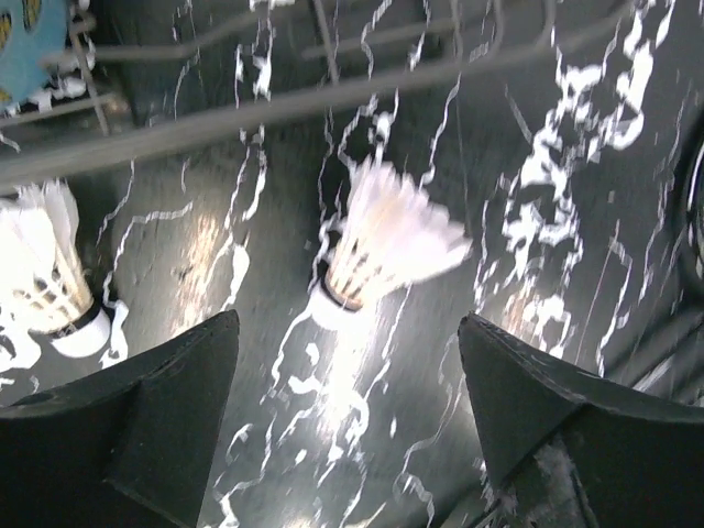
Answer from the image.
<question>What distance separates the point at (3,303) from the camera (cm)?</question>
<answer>About 19.0 cm.</answer>
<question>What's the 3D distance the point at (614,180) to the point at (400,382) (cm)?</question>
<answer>About 16.9 cm.</answer>
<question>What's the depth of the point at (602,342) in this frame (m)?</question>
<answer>About 0.262 m.</answer>
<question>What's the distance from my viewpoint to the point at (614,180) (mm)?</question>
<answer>About 242 mm.</answer>
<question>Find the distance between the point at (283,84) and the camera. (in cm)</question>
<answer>About 21.8 cm.</answer>
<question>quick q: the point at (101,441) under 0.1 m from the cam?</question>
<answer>Yes.</answer>
